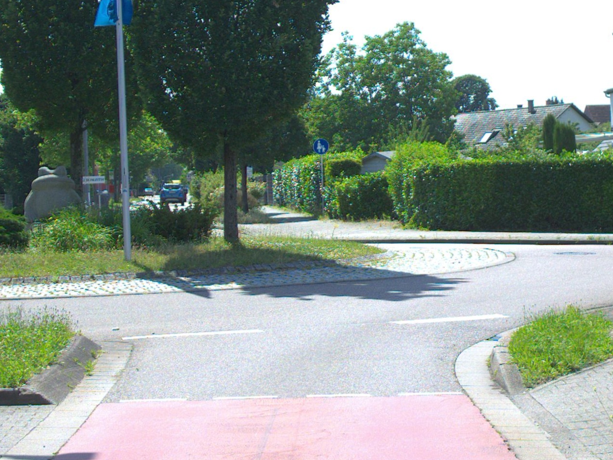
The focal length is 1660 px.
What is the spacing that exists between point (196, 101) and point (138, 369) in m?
14.5

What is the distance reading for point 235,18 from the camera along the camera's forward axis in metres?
27.3

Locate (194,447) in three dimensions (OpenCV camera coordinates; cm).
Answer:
(-68, 132, 1014)

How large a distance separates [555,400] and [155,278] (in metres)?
13.2

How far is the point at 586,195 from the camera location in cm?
4430

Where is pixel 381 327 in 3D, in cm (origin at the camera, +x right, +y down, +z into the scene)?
(82, 106, 1822)

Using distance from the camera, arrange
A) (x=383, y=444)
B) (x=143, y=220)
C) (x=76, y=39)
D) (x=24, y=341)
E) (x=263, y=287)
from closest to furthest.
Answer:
(x=383, y=444)
(x=24, y=341)
(x=263, y=287)
(x=143, y=220)
(x=76, y=39)

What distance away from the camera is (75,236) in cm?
2859

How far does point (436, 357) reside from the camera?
15551 mm

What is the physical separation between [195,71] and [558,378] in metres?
16.7

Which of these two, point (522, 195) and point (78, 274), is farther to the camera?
point (522, 195)

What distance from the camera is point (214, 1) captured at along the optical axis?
2729 cm

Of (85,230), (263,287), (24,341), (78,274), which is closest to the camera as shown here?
(24,341)

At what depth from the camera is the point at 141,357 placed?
52.2 ft

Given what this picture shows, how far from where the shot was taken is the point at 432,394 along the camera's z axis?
12727mm

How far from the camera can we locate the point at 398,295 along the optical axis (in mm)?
21804

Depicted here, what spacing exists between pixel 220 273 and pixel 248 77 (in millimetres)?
3825

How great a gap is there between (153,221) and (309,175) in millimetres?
44922

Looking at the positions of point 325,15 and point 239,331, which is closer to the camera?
point 239,331

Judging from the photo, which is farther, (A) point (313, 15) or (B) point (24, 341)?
(A) point (313, 15)

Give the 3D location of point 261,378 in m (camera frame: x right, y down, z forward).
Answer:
(-0.38, 1.25, 14.05)

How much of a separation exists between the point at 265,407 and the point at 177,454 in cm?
219

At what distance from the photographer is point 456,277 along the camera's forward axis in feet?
80.9
